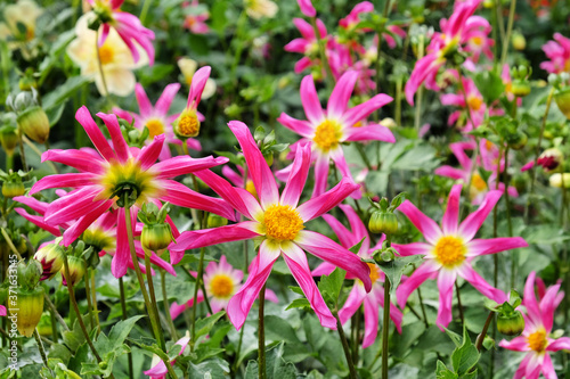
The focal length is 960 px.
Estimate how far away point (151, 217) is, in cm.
45.4
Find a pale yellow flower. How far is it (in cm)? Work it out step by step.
Position in the image: (108, 59)
Opposite edges: (75, 32), (133, 84)
Span in the image = √((133 − 75)² + (84 − 32)²) = 78 px
Actual span ≈ 7.3 cm
Depth = focal length × actual span ÷ span in the image = 960 × 7.3 ÷ 78 = 89.8 cm
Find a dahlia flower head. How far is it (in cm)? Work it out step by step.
Position in the image: (277, 228)
Opposite edges: (229, 123), (334, 328)
Span in the image = √((334 − 229)² + (328 − 123)²) = 230 px
Actual span ≈ 11.7 cm
Depth = focal length × actual span ÷ span in the image = 960 × 11.7 ÷ 230 = 48.8 cm
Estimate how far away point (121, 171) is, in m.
0.47
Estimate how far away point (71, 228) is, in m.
0.47
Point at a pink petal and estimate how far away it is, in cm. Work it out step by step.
Position in the image: (252, 283)
Opposite edges: (233, 323), (274, 244)
Span in the image = √((274 − 233)² + (323 − 244)²) = 89 px
Actual span ≈ 4.3 cm
Depth = focal length × actual span ÷ span in the image = 960 × 4.3 ÷ 89 = 46.4 cm
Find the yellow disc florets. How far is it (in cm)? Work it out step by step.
Position in the image: (282, 222)
Opposite edges: (263, 215), (301, 229)
Span in the image = √((301 − 263)² + (229 − 215)²) = 40 px
Actual span ≈ 2.1 cm
Depth = focal length × actual span ÷ span in the image = 960 × 2.1 ÷ 40 = 50.4 cm
